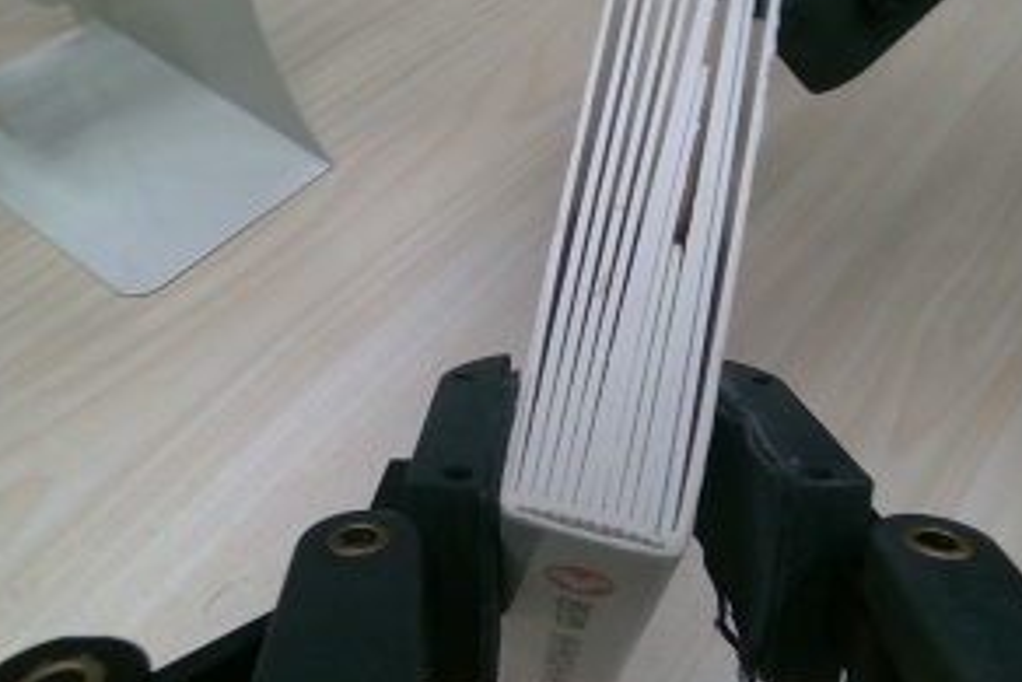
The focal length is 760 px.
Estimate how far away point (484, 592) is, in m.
0.077
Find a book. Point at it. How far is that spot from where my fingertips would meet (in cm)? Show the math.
Where the fingertips would meet: at (607, 435), depth ≈ 11.4 cm
Book: at (610, 428), depth ≈ 7.8 cm
Forward = object depth - fingertip depth = 7.8 - 11.4 = -3.6 cm
Right of the fingertips ≈ -0.3 cm
Down from the fingertips ≈ -0.3 cm
Straight-line distance = √(forward² + right² + down²) = √((-3.6)² + (-0.3)² + (-0.3)²) = 3.6 cm
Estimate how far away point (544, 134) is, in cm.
29.3
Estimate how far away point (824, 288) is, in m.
0.259
